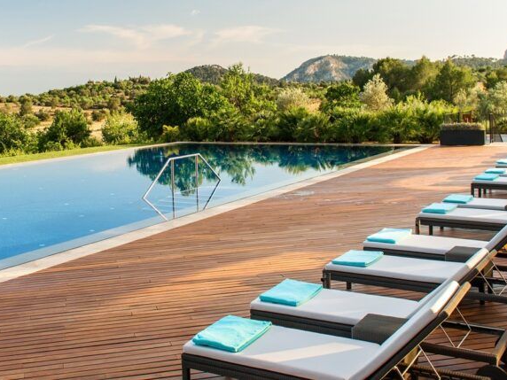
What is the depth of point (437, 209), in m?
5.160
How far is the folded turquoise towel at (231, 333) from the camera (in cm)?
267.8
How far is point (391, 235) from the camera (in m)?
4.240
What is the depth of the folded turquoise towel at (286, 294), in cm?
313.1
